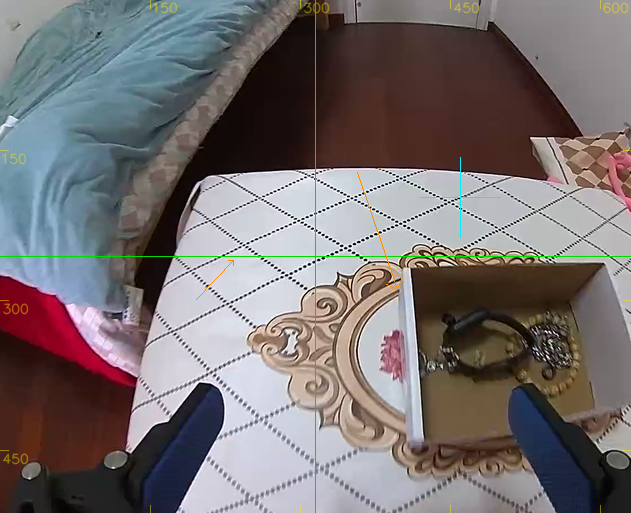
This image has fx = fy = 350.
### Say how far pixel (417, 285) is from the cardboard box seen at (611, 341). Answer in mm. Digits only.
174

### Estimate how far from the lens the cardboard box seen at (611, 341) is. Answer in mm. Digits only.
200

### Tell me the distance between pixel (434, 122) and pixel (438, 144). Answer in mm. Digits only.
138

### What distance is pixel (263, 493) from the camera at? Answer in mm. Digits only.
226

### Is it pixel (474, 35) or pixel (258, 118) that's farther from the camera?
pixel (474, 35)

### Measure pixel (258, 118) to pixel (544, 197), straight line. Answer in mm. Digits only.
1186

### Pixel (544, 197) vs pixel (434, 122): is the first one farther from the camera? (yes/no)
No.

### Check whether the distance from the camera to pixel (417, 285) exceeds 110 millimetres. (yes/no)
Yes.

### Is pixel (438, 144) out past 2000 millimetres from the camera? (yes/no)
No.

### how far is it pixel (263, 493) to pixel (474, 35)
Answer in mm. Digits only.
2407

